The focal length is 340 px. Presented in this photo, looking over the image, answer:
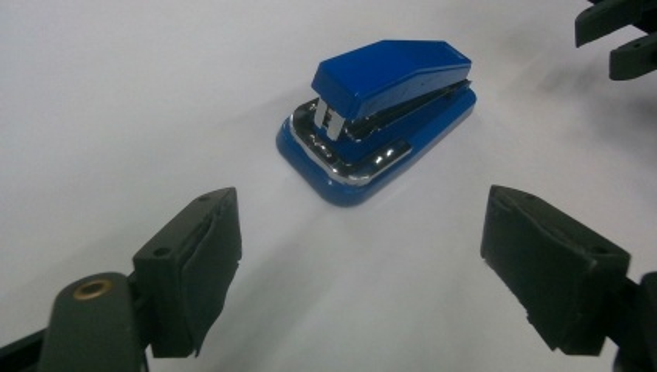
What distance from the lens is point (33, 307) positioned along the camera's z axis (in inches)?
4.44

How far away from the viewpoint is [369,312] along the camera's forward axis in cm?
13.7

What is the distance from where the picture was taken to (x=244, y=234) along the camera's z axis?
0.471 feet

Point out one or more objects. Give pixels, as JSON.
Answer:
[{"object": "stapler", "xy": [380, 117]}]

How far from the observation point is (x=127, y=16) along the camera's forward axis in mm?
204

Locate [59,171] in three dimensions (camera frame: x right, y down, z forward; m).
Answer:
(-0.113, -0.006, 0.141)

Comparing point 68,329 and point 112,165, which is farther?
point 112,165

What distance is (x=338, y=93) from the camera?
13.0cm

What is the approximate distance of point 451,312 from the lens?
14.5 cm

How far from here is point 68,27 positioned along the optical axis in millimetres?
188

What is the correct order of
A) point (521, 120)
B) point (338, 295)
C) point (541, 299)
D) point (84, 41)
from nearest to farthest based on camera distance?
point (541, 299), point (338, 295), point (84, 41), point (521, 120)

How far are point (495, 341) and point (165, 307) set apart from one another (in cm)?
13.5

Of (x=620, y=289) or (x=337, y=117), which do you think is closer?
(x=620, y=289)

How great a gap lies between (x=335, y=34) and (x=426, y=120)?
10.0 centimetres

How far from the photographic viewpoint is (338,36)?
0.791 ft

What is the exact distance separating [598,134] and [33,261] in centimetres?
34.0

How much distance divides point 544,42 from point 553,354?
0.942ft

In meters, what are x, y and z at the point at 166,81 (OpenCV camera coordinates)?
(-0.087, -0.057, 0.182)
